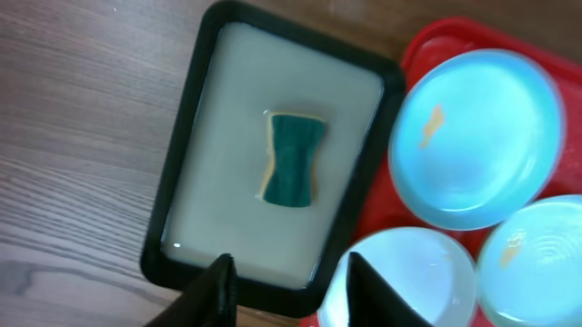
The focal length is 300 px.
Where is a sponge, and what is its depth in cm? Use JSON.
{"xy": [296, 131], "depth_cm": 27.1}
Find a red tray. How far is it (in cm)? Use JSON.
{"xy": [453, 36], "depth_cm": 28.8}
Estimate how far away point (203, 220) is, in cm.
31.0
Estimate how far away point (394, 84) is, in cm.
28.3
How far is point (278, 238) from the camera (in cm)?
32.1
